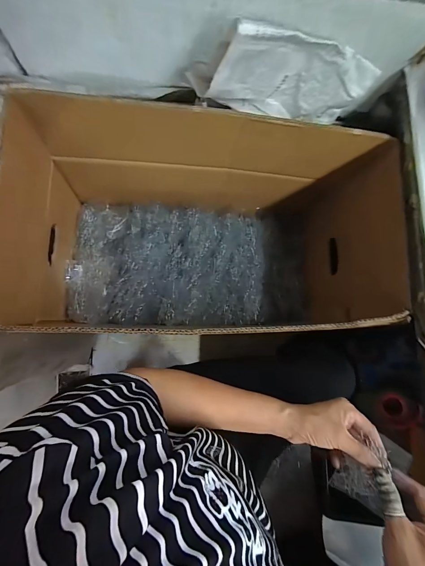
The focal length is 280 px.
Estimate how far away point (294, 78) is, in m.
0.401
